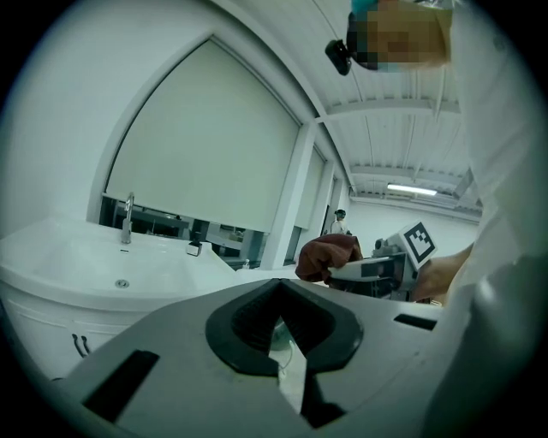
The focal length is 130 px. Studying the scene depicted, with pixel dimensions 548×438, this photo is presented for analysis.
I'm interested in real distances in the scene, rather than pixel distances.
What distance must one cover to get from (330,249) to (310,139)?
1947mm

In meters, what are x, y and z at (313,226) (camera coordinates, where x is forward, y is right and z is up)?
(2.326, 0.665, -0.157)

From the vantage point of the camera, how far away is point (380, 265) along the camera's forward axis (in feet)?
0.52

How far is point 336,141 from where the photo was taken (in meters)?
2.01

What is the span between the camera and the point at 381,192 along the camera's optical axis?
307.3 centimetres

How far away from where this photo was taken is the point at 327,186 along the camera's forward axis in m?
2.36

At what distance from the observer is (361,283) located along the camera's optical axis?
0.560ft

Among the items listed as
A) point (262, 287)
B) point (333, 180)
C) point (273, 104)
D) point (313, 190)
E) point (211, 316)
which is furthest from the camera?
point (333, 180)

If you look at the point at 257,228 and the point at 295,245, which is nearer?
the point at 257,228

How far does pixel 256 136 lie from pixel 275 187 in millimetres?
611

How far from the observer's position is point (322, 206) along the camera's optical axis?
233.6 centimetres

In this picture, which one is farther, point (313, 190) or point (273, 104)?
point (313, 190)

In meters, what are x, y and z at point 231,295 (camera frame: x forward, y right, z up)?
(0.077, -0.031, -0.053)

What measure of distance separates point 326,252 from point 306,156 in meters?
1.76

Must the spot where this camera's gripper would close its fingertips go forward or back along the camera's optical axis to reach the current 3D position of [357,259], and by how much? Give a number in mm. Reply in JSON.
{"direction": "forward", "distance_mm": 79}

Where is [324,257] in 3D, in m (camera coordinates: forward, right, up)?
(0.195, 0.074, -0.063)

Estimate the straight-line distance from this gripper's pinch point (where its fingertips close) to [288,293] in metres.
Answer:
0.02

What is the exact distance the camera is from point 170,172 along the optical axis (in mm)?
711

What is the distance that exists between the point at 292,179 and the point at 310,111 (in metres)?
1.09

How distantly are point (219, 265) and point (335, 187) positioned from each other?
3048 millimetres

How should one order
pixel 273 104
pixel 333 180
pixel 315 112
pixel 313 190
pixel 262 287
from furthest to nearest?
pixel 333 180 > pixel 313 190 > pixel 315 112 > pixel 273 104 > pixel 262 287

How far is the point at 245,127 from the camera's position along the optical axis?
1.08 m

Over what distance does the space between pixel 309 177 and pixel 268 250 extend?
1392 mm

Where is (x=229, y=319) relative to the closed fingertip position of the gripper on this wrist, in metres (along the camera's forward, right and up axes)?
(-0.058, -0.031, 0.003)

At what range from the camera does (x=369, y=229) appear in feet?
10.45

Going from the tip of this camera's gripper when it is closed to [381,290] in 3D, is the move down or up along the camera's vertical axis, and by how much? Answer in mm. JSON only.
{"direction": "down", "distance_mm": 66}

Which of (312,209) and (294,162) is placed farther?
(312,209)
